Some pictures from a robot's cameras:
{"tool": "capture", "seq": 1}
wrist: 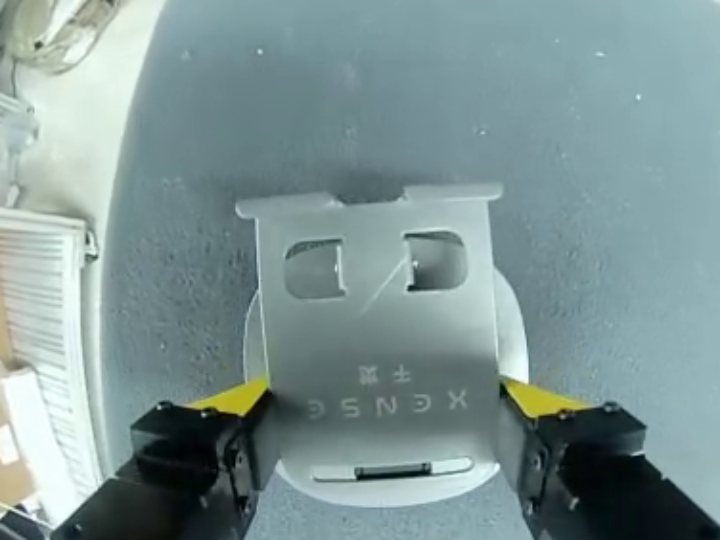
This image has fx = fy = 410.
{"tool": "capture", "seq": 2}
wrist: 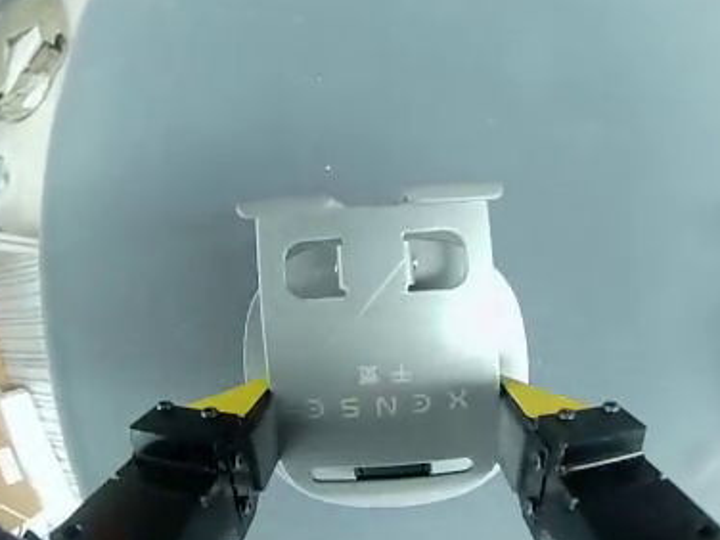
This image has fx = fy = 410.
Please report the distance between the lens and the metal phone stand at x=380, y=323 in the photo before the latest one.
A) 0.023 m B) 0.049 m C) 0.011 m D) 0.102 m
D) 0.102 m
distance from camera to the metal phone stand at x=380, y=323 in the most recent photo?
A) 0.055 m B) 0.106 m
B) 0.106 m
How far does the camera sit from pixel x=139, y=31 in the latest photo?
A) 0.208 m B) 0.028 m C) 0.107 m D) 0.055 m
A) 0.208 m
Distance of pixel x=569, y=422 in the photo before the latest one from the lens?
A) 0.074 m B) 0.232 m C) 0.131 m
A) 0.074 m
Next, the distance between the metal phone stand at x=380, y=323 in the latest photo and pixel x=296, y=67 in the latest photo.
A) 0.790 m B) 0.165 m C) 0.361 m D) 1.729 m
B) 0.165 m
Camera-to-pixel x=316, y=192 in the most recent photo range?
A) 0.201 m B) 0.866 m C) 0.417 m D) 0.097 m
A) 0.201 m
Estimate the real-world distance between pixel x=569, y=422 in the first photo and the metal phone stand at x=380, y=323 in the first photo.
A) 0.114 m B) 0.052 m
B) 0.052 m
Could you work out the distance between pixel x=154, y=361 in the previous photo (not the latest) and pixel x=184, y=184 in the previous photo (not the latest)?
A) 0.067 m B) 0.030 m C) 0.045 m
A) 0.067 m
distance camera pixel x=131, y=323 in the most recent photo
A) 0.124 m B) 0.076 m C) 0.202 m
C) 0.202 m
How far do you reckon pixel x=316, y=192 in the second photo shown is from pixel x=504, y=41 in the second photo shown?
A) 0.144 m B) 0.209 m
A) 0.144 m
